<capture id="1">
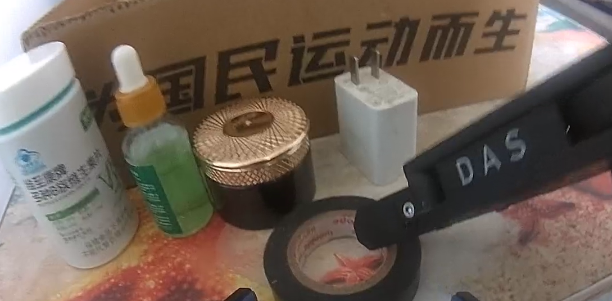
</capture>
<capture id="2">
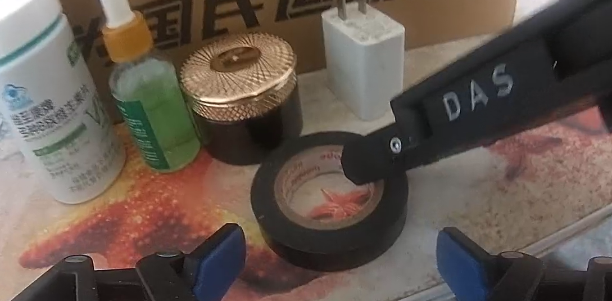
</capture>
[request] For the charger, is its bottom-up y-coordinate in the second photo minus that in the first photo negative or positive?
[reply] Positive
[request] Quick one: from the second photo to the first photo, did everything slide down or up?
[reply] Down
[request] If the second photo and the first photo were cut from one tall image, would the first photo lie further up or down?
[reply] Up
